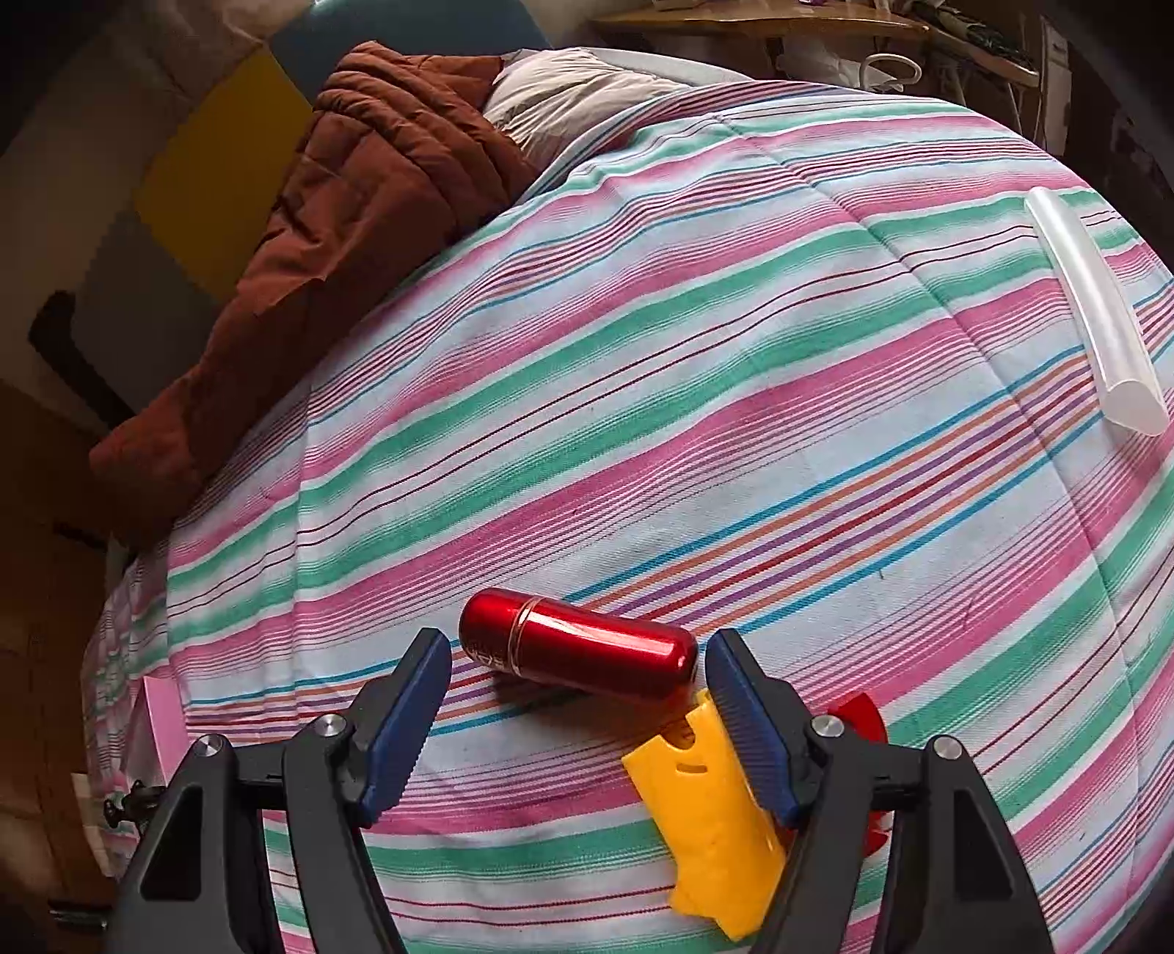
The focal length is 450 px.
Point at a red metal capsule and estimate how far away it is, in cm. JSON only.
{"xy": [579, 653], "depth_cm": 11.7}
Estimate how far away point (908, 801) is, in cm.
5.4
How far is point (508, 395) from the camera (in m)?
0.185
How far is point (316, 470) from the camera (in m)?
0.218
